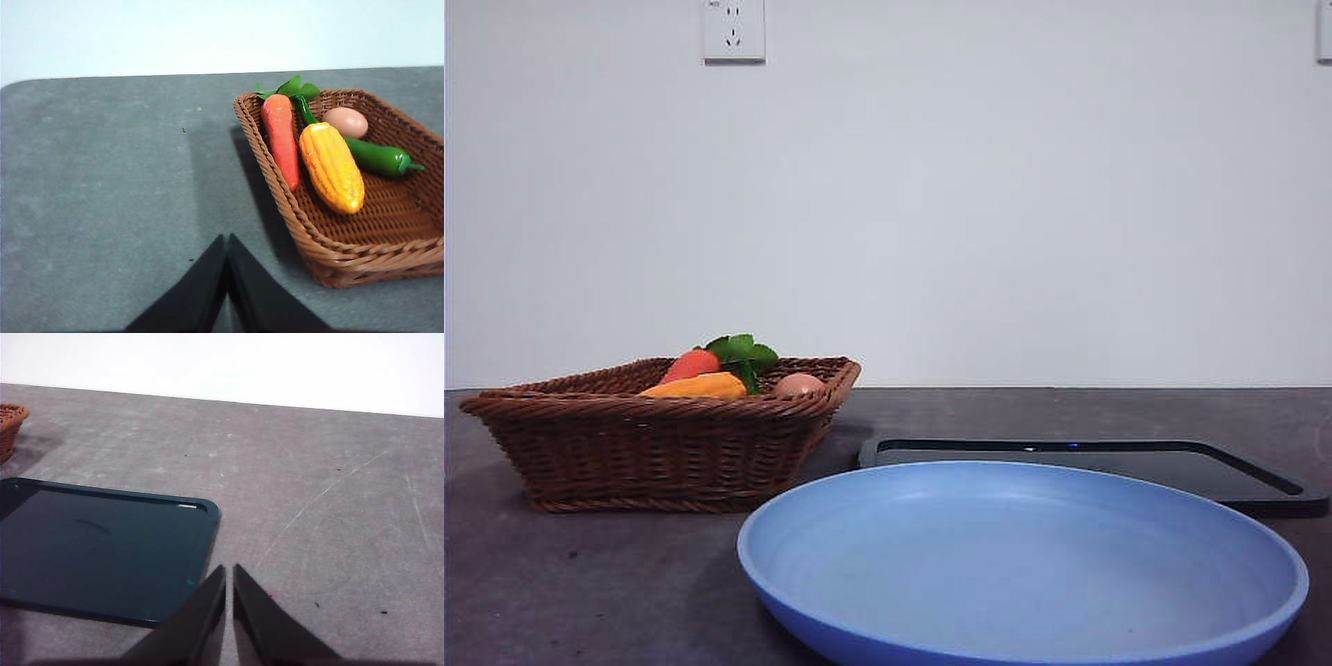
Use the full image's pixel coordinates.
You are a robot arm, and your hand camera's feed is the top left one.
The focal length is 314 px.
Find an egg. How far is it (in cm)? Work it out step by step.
Pixel: (345, 122)
Opposite edges: (331, 109), (364, 134)
Span in pixels = sqrt((364 - 331)^2 + (134 - 109)^2) = 41 px
Physical span: about 5.5 cm
Distance = focal length * physical span / span in pixels = 314 * 5.5 / 41 = 42.1 cm
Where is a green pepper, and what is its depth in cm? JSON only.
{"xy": [374, 155], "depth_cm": 34.7}
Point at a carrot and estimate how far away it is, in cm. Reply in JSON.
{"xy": [281, 134], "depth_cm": 36.6}
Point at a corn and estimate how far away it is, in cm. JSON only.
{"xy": [331, 167], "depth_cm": 29.8}
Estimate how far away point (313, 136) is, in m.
0.35
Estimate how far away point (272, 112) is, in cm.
38.9
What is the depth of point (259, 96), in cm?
42.7
